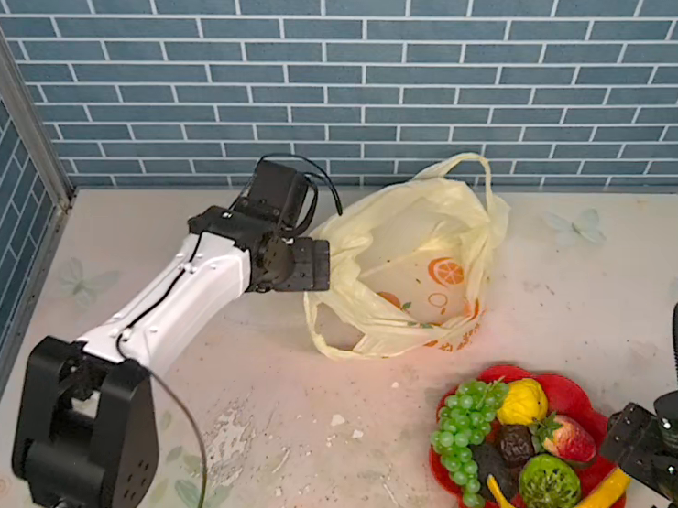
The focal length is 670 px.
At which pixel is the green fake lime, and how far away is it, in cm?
(550, 483), 82.1 cm
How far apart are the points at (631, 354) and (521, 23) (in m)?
0.53
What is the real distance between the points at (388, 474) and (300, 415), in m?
0.15
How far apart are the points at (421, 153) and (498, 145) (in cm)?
13.6
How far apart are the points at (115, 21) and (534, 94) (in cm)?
66.7
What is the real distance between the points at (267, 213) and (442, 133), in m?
0.54
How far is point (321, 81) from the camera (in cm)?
108.4
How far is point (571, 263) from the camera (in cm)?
117.0
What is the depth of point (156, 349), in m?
0.53
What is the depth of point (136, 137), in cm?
118.4
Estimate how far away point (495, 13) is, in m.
0.99
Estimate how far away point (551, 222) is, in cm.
120.0
